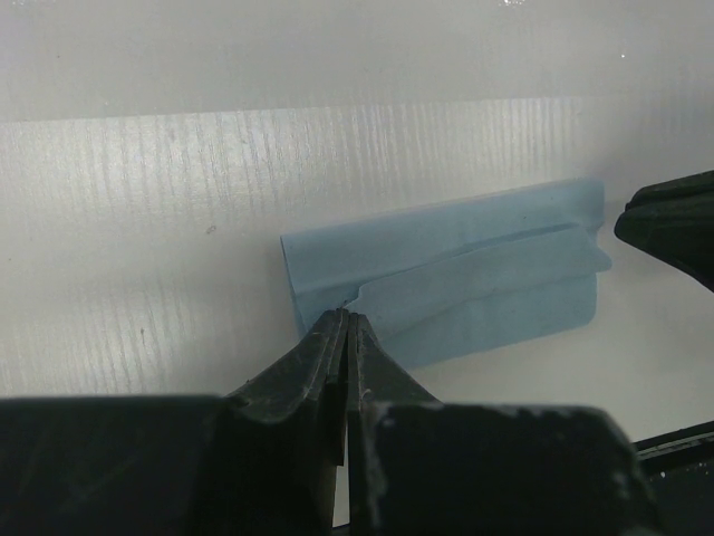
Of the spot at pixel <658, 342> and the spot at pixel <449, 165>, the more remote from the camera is the spot at pixel <658, 342>.
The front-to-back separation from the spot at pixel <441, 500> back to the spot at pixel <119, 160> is 117 mm.
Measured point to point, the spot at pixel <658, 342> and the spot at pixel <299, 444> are 221 mm apart.
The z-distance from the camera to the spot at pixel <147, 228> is 149 mm.
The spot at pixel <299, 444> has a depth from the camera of 54 mm.
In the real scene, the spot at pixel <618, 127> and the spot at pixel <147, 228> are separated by 200 mm, point to point.
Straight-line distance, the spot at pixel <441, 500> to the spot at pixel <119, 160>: 153 mm.
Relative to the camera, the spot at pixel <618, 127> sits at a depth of 190 mm.
